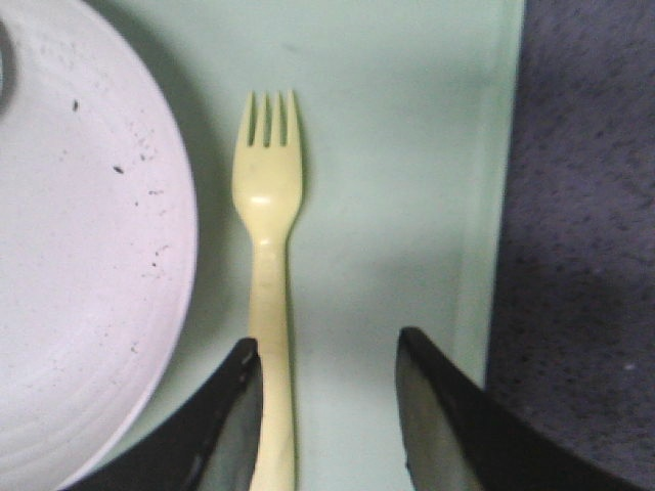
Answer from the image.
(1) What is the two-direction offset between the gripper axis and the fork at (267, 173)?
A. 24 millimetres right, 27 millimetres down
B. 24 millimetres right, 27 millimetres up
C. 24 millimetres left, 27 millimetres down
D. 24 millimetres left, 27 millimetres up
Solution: D
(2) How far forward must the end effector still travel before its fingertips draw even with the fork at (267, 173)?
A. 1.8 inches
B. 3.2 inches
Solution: B
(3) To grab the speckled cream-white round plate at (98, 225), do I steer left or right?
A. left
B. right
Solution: A
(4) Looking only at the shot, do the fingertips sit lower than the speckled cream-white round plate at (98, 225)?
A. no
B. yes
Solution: B
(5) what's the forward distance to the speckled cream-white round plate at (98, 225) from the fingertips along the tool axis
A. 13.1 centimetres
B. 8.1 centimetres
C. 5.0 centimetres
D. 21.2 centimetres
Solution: B
